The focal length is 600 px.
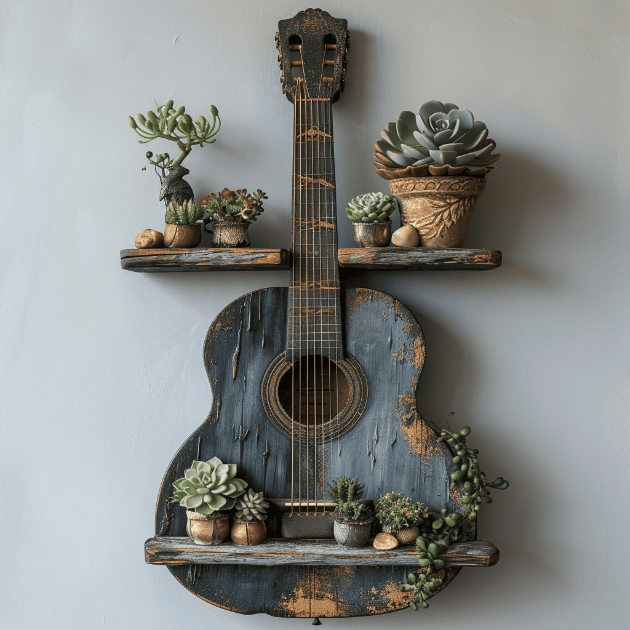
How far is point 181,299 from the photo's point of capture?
1308 millimetres

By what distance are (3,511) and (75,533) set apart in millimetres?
165

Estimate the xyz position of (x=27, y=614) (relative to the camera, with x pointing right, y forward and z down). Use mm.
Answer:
(-622, 1301, 649)

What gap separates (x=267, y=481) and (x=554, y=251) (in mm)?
780

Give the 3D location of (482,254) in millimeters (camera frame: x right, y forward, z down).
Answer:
(318, 1142, -115)

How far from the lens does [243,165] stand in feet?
4.28

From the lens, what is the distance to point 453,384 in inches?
50.5

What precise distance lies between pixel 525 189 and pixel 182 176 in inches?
29.0

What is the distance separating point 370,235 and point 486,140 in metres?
0.29

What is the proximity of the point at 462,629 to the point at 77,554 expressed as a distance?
0.85 meters

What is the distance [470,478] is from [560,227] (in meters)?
0.57

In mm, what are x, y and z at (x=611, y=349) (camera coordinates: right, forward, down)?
(641, 1295, 75)

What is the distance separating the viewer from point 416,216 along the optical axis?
1.17 m

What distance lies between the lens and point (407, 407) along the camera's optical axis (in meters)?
1.20

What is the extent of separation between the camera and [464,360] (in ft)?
4.23

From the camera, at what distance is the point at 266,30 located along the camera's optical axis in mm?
1309

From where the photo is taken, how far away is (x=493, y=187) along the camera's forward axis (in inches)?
51.2

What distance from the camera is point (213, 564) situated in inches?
46.0
